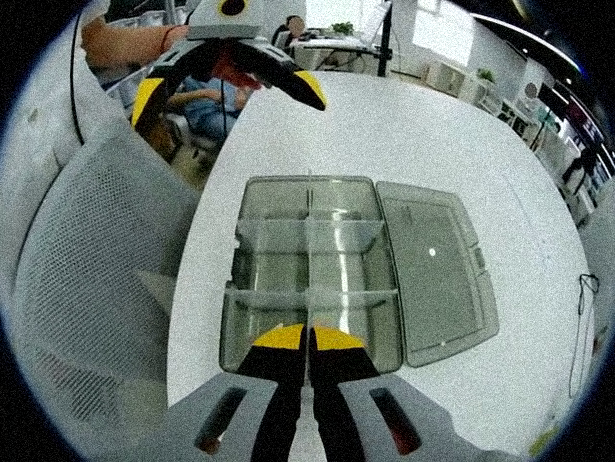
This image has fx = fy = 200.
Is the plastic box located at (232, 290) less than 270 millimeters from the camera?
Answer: Yes
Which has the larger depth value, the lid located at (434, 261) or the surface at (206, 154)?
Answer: The surface at (206, 154) is deeper.
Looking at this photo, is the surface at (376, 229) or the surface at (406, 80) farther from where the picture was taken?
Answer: The surface at (406, 80) lies farther out.
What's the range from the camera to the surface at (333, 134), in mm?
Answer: It's 293 millimeters away.
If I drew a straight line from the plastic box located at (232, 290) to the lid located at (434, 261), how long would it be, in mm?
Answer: That's roughly 168 millimeters.
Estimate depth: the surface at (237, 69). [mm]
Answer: Roughly 160 millimeters.
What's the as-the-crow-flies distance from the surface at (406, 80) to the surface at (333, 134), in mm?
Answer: approx 4397 millimeters
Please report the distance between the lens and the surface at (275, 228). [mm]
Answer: Approximately 151 millimeters.
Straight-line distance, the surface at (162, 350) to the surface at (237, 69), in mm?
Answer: 318 millimeters or so.
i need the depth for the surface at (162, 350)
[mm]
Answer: Estimated at 151 millimeters.
